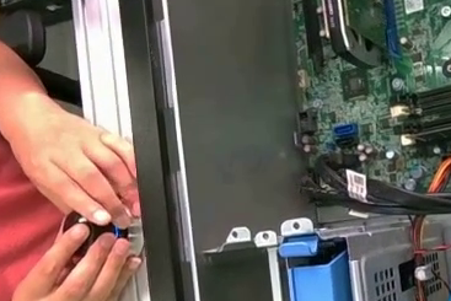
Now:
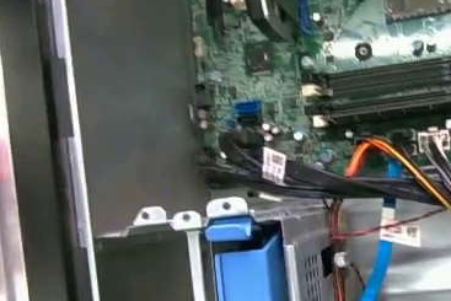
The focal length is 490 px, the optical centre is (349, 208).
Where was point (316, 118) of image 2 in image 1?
[403, 137]
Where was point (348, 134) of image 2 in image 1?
[436, 150]
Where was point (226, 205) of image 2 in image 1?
[296, 225]
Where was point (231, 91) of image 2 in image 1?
[331, 116]
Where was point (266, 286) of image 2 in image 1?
[331, 298]
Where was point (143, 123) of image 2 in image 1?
[247, 153]
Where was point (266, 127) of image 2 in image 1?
[360, 147]
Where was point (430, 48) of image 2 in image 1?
out of view
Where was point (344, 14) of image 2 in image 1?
[431, 34]
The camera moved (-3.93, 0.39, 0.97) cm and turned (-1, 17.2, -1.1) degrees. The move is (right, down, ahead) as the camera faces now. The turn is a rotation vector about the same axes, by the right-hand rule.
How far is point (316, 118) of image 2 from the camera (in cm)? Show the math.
Same point in image 1: (403, 137)
Lens distortion: small
Without the rotation = (403, 137) rotated by (1, -17.2, 1.1) degrees = (256, 127)
Shift in x = 256 - 316 = -60 px
Pixels from centre = 256 - 349 = -93 px
Depth = (focal length * move right - pixels from centre * move ahead) / shift = (490 * (-3.93) - (-93) * 0.97) / (-60) = (-1925.7 - (-90.21)) / (-60) = -1835.49 / (-60) = 30.6 cm
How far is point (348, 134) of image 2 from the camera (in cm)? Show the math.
Same point in image 1: (436, 150)
Lens distortion: small
Without the rotation = (436, 150) rotated by (1, -17.2, 1.1) degrees = (289, 142)
Shift in x = 289 - 348 = -59 px
Pixels from centre = 289 - 349 = -60 px
Depth = (focal length * move right - pixels from centre * move ahead) / shift = (490 * (-3.93) - (-60) * 0.97) / (-59) = (-1925.7 - (-58.2)) / (-59) = -1867.5 / (-59) = 31.7 cm
